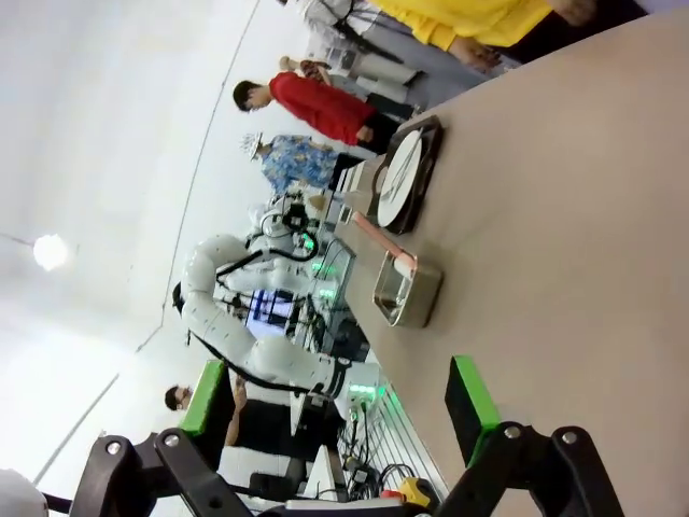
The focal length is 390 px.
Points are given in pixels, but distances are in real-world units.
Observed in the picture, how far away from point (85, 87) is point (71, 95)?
0.237m

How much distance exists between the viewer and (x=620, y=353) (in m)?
0.263

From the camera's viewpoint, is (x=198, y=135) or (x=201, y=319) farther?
(x=198, y=135)

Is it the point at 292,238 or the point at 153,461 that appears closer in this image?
the point at 153,461

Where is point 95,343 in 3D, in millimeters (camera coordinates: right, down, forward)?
(-3064, 941, 3972)

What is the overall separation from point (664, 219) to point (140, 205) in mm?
5090

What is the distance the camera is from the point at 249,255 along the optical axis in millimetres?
1297

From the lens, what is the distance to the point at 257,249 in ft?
4.398

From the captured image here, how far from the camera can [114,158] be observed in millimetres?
4224

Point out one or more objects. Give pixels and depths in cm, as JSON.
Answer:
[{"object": "table", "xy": [571, 215], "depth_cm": 37.0}]

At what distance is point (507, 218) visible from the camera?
1.623ft

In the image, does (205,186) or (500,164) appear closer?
(500,164)

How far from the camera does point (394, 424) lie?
3.162ft

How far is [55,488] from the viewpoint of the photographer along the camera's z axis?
1.873 m

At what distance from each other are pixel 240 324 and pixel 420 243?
0.616m

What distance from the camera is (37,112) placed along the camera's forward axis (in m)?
3.851

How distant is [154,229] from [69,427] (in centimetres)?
268.4

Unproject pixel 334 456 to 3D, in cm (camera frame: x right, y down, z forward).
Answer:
(-5.0, 71.2, 133.7)
